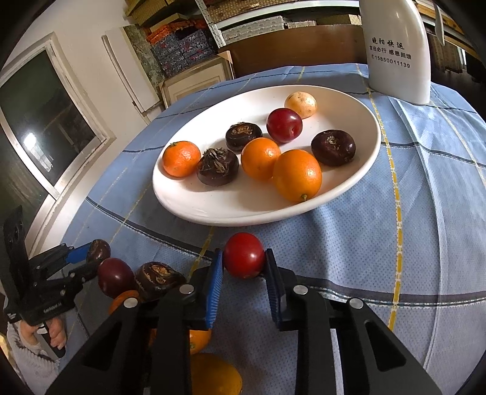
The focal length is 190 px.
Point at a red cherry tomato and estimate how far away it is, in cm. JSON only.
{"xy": [243, 254], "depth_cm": 11.2}
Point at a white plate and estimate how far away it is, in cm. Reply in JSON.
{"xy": [245, 200], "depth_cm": 16.0}
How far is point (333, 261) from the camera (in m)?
0.111
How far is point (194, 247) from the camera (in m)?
0.161
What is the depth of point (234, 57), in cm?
89.6
